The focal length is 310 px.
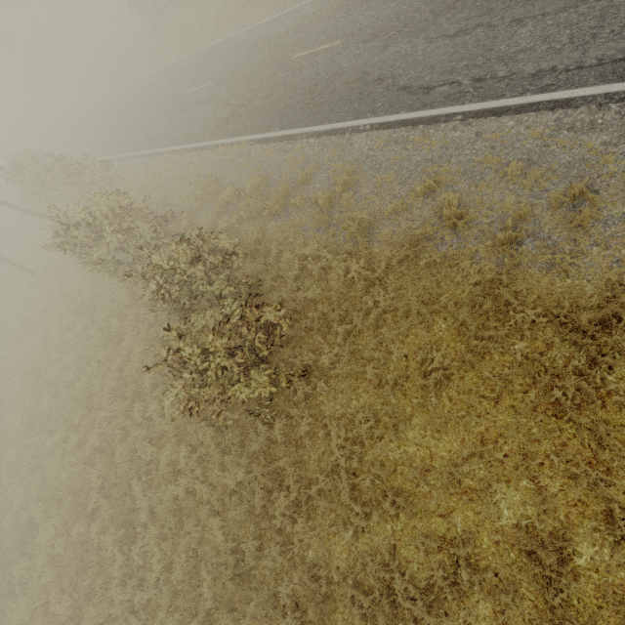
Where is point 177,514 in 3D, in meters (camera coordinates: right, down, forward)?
(-3.27, 4.88, 7.56)

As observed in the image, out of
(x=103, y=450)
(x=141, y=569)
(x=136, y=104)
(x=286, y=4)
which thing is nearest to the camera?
(x=141, y=569)

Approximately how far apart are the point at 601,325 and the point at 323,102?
9718 mm

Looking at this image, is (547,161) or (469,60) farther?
(469,60)

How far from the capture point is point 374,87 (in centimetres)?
913

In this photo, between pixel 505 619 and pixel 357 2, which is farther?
pixel 357 2

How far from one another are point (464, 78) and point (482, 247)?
4638 millimetres

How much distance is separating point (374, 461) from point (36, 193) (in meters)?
21.8

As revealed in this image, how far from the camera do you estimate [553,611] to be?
411cm

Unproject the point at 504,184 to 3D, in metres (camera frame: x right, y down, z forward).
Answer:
(3.92, -2.63, 6.39)

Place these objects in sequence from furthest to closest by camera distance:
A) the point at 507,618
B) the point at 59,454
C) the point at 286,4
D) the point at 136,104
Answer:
1. the point at 136,104
2. the point at 286,4
3. the point at 59,454
4. the point at 507,618

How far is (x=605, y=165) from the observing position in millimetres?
5578

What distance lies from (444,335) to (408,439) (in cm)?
208

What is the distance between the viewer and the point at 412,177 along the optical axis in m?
7.60

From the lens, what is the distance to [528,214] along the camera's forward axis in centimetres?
595

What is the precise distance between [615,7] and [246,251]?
953 cm

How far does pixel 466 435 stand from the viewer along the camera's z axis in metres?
5.35

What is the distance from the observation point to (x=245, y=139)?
39.1 feet

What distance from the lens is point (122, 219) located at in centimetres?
1023

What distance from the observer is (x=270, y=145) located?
36.4 feet

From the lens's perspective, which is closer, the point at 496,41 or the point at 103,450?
the point at 496,41

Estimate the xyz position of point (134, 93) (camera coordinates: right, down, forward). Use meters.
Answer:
(-12.24, -15.06, 21.47)
